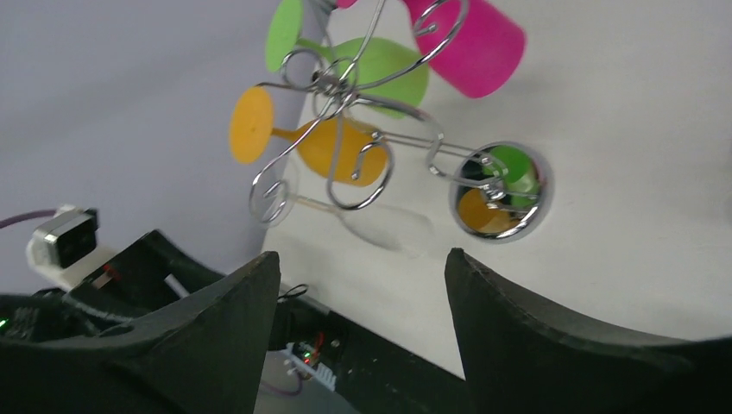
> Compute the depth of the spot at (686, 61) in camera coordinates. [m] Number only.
0.409
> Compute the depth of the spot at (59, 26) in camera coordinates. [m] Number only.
0.641
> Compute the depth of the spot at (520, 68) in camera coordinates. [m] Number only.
0.551
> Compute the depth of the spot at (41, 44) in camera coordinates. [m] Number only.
0.630
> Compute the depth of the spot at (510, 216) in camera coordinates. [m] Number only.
0.493
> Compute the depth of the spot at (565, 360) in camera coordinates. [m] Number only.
0.061
